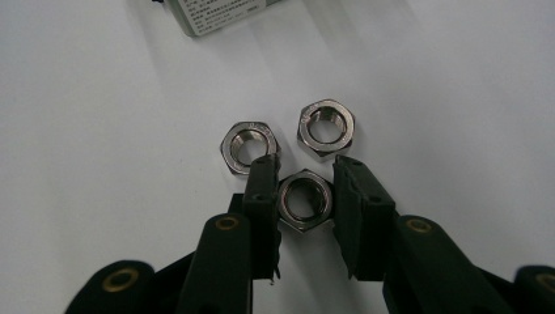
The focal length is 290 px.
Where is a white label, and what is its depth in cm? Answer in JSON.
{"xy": [208, 13], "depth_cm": 12.1}
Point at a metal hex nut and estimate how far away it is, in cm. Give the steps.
Pixel: (305, 179)
Edges: (293, 174), (316, 225)
Size in the image = √((316 − 293)² + (225 − 174)²) = 56 px
Real size ≈ 1.8 cm
Depth = focal length × real size ÷ size in the image = 290 × 1.8 ÷ 56 = 9.3 cm
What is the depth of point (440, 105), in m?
0.12
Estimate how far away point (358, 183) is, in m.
0.08
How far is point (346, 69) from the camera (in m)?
0.13
